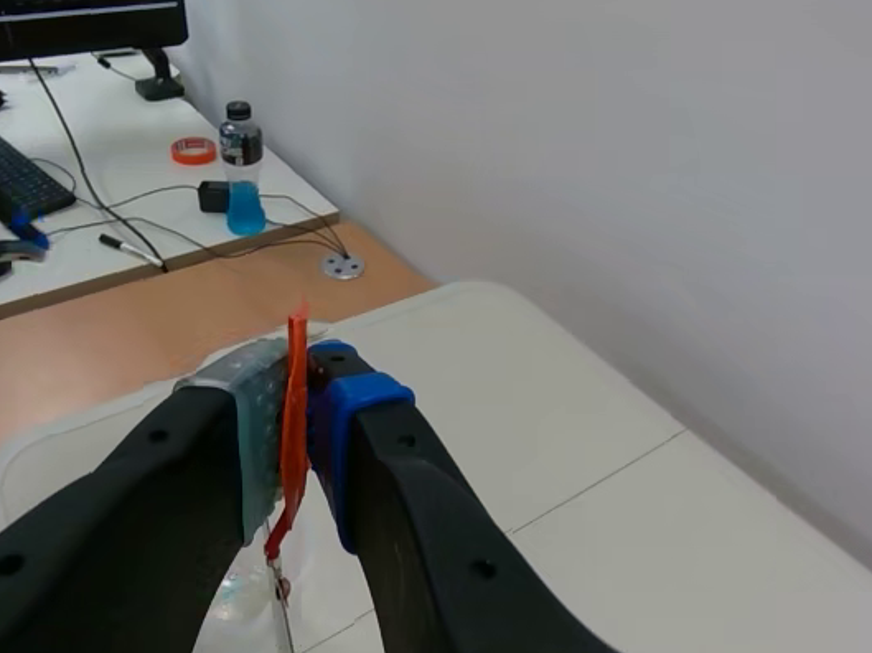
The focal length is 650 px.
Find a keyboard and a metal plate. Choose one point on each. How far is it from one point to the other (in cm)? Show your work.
Keyboard: pixel (0, 165), depth ≈ 124.5 cm
Metal plate: pixel (338, 267), depth ≈ 109.8 cm
Gap across the image ≈ 70.1 cm
Depth gap = 124.5 − 109.8 = 14.7 cm
Straight-line distance = √(gap across the image² + depth gap²) = √(70.1² + 14.7²) = 71.6 cm
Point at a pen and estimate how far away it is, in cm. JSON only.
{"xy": [107, 239], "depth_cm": 109.1}
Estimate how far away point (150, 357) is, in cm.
91.0
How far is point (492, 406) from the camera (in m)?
0.579
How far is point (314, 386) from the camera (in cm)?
12.0
